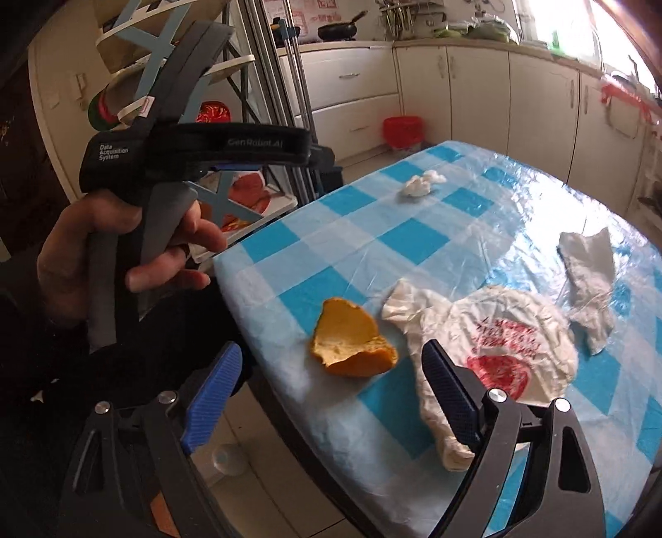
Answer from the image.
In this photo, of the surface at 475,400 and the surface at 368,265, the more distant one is the surface at 368,265.
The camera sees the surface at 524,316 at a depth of 142mm.
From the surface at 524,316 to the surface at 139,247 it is 260mm.
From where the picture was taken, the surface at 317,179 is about 897mm away.
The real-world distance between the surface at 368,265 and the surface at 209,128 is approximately 171mm.
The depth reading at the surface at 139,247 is 122mm.
